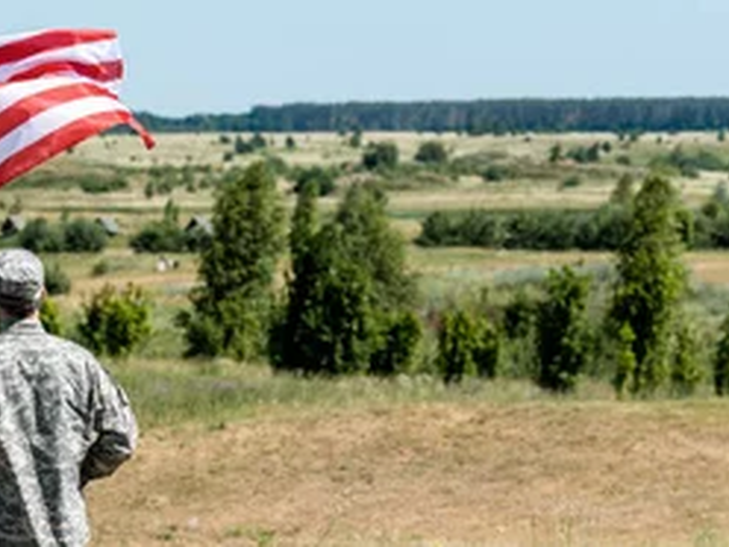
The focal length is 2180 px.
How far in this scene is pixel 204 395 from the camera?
32.4 m

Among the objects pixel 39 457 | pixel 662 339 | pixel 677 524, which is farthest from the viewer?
pixel 662 339

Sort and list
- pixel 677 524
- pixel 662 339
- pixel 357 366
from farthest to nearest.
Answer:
pixel 357 366 > pixel 662 339 > pixel 677 524

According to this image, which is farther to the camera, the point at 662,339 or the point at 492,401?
the point at 662,339

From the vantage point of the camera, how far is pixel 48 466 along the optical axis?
776 centimetres

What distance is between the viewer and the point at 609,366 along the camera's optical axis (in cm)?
4633

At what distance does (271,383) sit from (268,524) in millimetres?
13611

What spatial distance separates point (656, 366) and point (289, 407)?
14.1 meters

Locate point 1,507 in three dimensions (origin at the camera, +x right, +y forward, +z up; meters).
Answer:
(-1.30, 7.76, -0.83)

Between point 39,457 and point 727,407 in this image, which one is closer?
point 39,457

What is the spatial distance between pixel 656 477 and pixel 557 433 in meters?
2.15

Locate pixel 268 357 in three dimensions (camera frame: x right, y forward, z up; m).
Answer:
(-2.32, 53.07, -2.04)

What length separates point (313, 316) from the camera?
5040 centimetres

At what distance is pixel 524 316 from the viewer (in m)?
52.0

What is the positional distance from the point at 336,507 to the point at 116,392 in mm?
14418

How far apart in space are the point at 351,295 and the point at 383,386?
45.2 ft

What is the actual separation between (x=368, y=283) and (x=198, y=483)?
2767cm

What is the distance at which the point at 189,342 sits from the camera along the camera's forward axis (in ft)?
180

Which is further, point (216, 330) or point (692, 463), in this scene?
point (216, 330)

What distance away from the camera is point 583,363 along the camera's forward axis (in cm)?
4571

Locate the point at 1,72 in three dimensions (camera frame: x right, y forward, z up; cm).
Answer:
(-170, 1015, 94)

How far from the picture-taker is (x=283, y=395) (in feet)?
106

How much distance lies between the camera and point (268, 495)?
2276 centimetres
